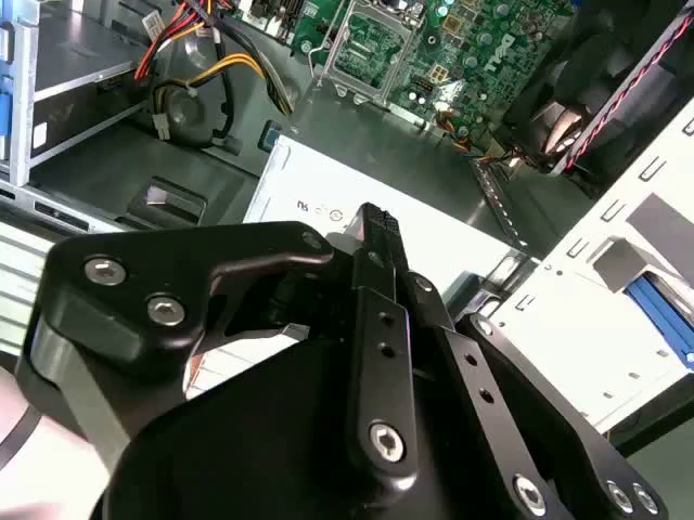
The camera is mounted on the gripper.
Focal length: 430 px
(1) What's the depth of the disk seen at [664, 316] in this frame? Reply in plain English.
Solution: Looks like 0.325 m.
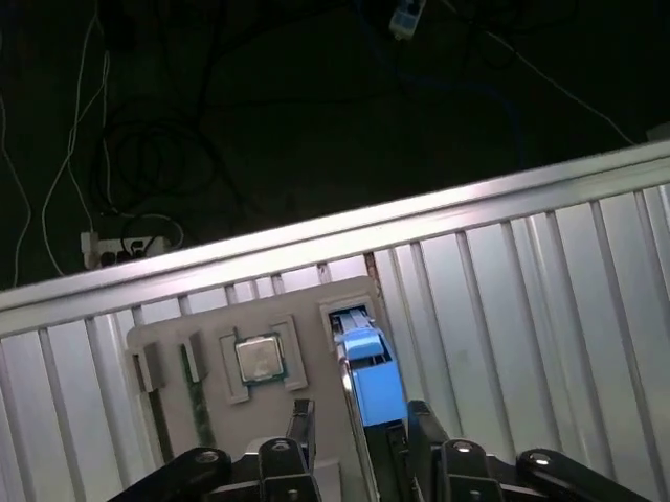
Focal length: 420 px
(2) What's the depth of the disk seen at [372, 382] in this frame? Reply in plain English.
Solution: Looks like 0.187 m.
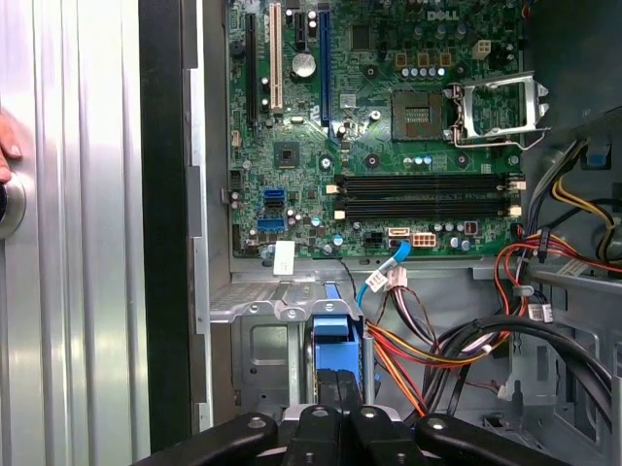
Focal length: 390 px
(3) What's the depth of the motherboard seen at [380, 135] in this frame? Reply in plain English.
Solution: Looks like 0.325 m.
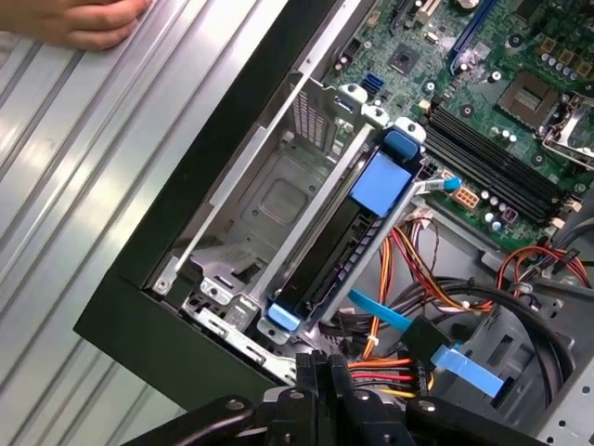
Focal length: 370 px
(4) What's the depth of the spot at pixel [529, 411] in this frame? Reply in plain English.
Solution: Looks like 0.229 m.
